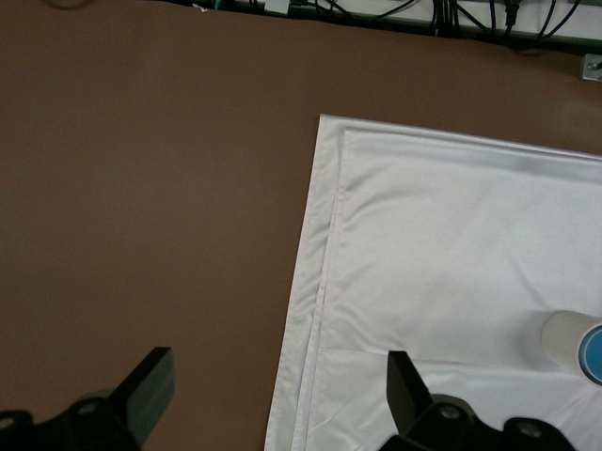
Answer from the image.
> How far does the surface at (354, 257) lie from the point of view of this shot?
That's 0.585 m.
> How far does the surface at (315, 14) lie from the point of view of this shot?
That's 0.593 m.
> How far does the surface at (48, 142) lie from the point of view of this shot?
That's 0.602 m.
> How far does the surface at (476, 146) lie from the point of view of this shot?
That's 0.580 m.
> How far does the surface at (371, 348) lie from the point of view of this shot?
That's 0.582 m.
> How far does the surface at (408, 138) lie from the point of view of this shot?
That's 0.582 m.
